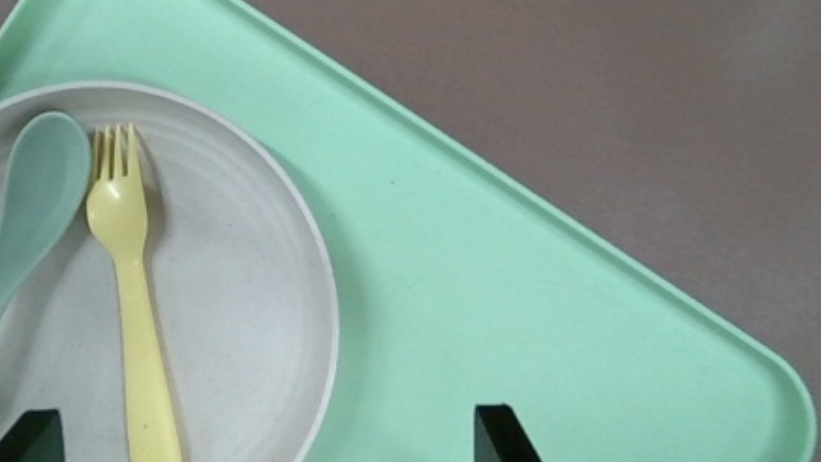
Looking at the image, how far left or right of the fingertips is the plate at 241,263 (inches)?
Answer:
left by 0.8 in
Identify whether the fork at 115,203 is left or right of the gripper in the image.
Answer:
left
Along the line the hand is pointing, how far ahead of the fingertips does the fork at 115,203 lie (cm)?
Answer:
14.0 cm
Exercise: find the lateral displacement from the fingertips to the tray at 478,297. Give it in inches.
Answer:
right by 3.1 in
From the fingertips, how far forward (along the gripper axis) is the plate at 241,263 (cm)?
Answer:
14.8 cm
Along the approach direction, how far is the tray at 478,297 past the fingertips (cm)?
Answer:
14.1 cm
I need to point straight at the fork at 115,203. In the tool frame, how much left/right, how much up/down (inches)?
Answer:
left by 2.8 in, up by 1.0 in
